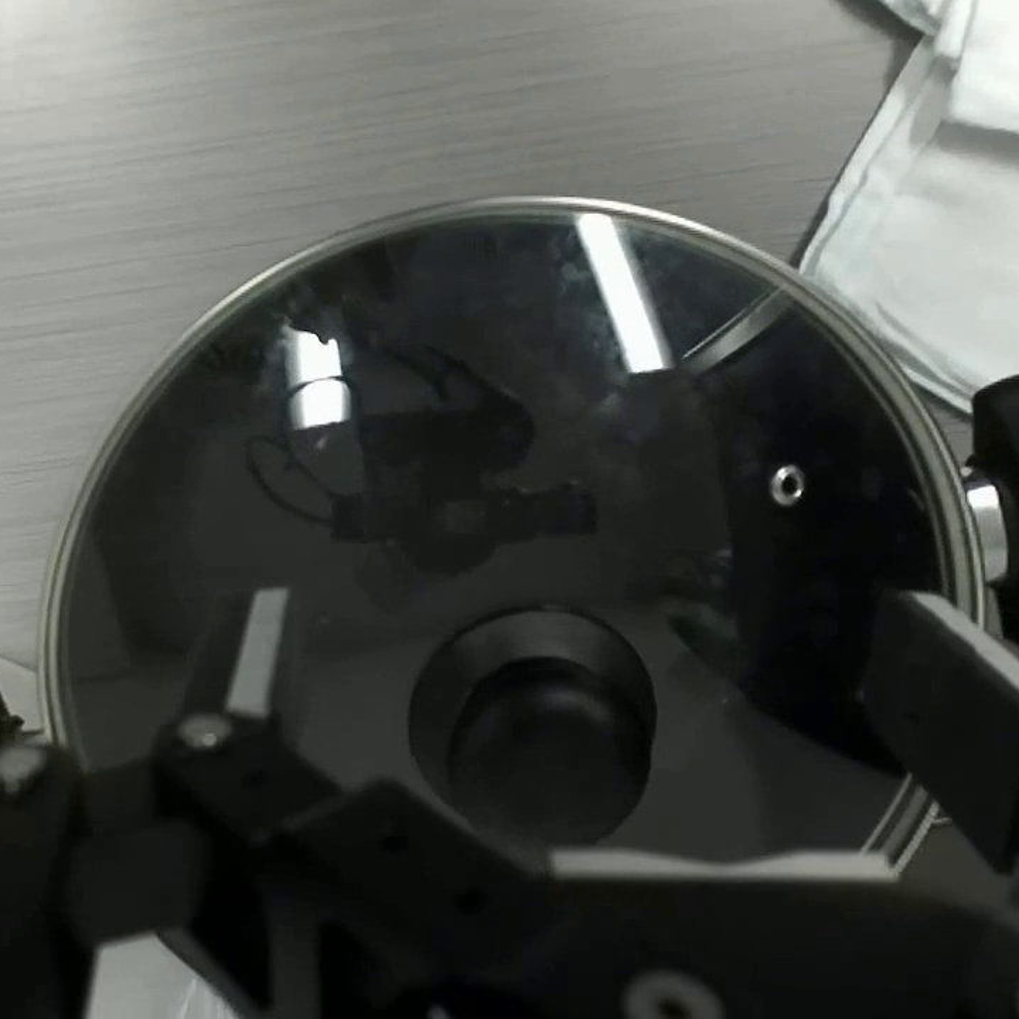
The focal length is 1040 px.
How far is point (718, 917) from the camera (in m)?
0.092
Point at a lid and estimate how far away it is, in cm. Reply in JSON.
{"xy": [528, 429], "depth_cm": 25.0}
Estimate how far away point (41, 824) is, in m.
0.101
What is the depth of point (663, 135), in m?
0.343
